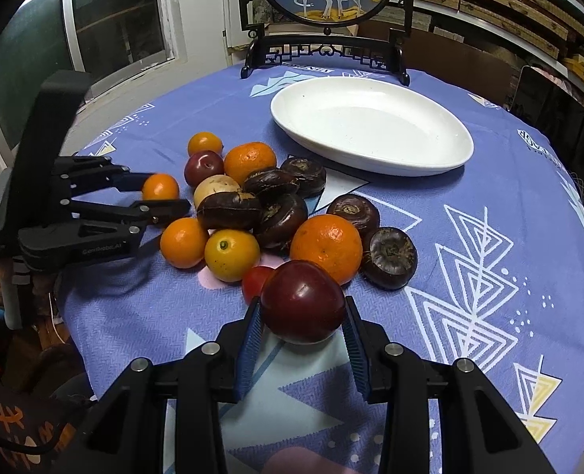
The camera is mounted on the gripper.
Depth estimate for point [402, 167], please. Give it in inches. 7.2 in.
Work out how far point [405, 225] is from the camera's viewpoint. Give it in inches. 7.3 in.
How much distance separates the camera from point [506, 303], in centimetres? 13.2 cm.
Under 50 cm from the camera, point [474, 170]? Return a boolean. True
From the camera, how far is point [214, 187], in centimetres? 17.7 cm.
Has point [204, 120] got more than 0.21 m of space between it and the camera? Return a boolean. True
